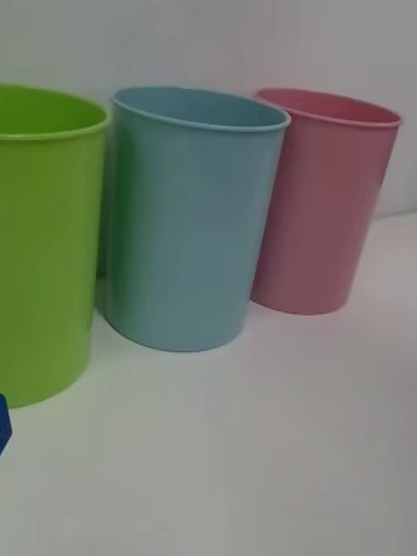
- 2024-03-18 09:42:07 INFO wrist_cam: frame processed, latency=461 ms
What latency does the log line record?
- The log line records a latency of 461 ms.
- Can you tell how far pixel <242, 348> is from the camera? Measure in cm.
- about 56.4cm
- The light blue bin at <185, 218> closer than 80cm to the lens?
- yes
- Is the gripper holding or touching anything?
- Nothing that can be seen
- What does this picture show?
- Three open round containers, one lime green, one light blue and one pink, stand in a row on a white surface against a pale wall.
- how far between pixel <188, 488> and the light blue bin at <185, 218>
Measure in cm.
- about 21.2cm
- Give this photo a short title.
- Three colorful bins in a row
